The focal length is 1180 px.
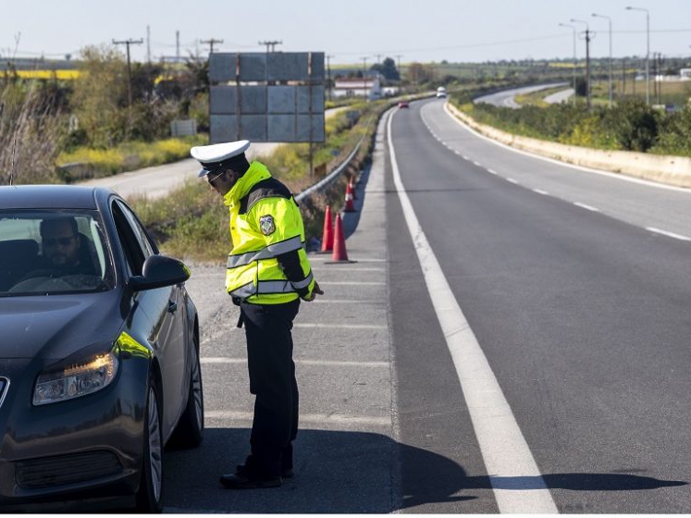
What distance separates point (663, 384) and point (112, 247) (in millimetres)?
4020

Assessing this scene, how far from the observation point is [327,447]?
6.56 meters

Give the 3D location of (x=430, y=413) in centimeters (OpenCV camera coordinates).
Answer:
(53, 96, 736)

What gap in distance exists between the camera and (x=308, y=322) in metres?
11.3

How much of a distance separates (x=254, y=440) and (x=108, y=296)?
3.35 feet

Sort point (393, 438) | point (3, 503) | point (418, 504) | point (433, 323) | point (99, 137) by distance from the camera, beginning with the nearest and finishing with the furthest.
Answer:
point (3, 503) < point (418, 504) < point (393, 438) < point (433, 323) < point (99, 137)

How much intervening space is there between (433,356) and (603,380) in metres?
1.62

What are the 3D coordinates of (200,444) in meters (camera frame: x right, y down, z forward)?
(-0.82, 1.04, 6.65)

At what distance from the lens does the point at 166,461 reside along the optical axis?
6330 mm

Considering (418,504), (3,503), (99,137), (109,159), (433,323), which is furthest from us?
(99,137)

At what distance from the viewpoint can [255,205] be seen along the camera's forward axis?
18.8 feet

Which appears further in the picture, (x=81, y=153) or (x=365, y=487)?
(x=81, y=153)

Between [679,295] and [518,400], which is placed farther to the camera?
[679,295]

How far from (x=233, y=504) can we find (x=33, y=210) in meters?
1.89

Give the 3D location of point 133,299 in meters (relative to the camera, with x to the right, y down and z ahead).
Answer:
(-1.01, 0.19, 5.62)

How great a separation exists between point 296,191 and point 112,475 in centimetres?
2230

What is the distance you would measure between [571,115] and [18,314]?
205 feet

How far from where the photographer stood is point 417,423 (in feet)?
23.3

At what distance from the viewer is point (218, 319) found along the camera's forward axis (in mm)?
11321

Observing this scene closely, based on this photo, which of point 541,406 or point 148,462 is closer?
point 148,462

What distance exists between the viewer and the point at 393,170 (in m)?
51.8

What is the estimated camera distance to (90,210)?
6145mm

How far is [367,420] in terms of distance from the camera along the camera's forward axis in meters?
7.20
